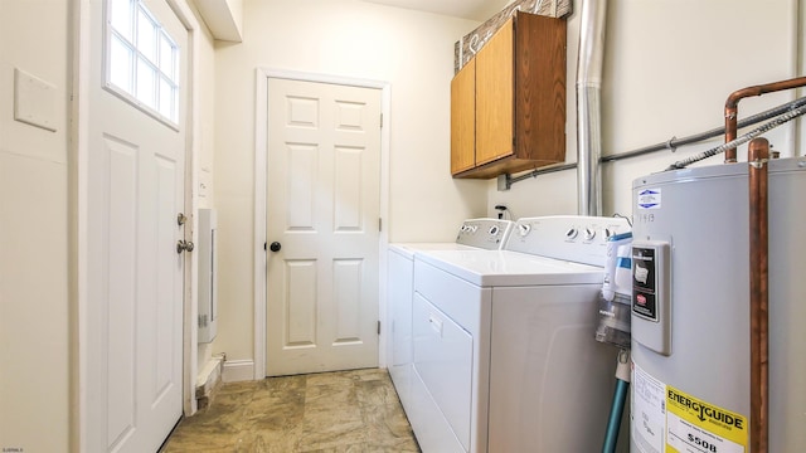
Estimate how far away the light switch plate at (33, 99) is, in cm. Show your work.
Endpoints: (15, 68), (56, 131)
Physical span ≈ 18.3 cm
Span in pixels = √((56 − 15)² + (131 − 68)²) = 75 px
Focal length ≈ 320 px
Depth = focal length × physical span / span in pixels = 320 × 18.3 / 75 = 78.1 cm
